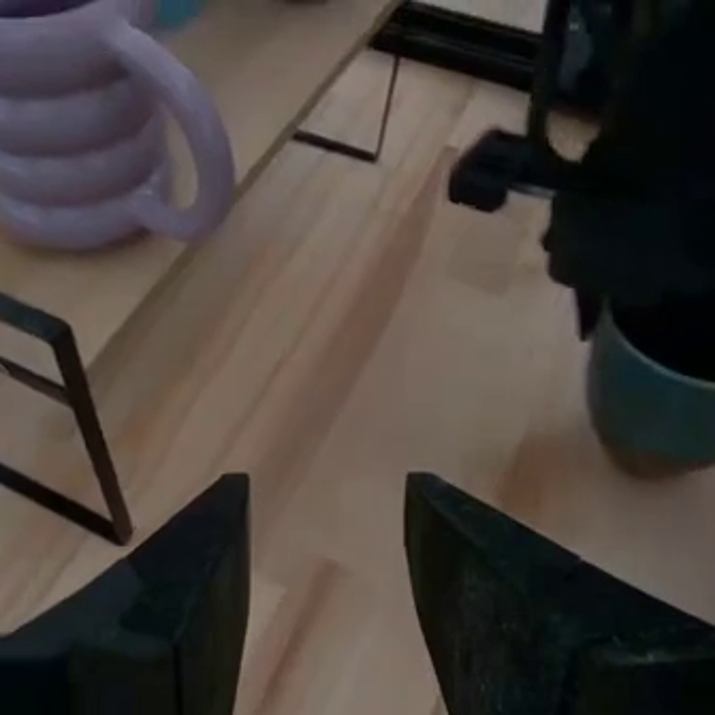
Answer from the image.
Q1. If a text caption were centered exactly between the handle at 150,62 and the dark mug at 677,419, on which side of the caption would the dark mug at 677,419 be: right or left?
1: right
2: left
A1. 1

Q2. Shifting my gaze from the dark mug at 677,419 to the handle in this shot, do my eyes move right or left?
1: right
2: left
A2. 2

Q3. Suppose the ribbed lilac mug at 60,75 were carried across to the other side of the gripper. Would the gripper then be to the left of it, as the camera sees it?
1: no
2: yes
A3. 2

